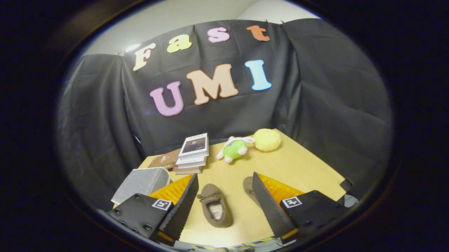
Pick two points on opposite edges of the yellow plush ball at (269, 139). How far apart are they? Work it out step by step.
Real size ≈ 15.2 cm
Edges: (254, 141), (280, 138)
Size in pixels = √((280 - 254)² + (141 - 138)²) = 26 px
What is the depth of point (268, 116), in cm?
95.1
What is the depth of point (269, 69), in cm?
84.7
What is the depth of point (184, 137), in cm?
103.6
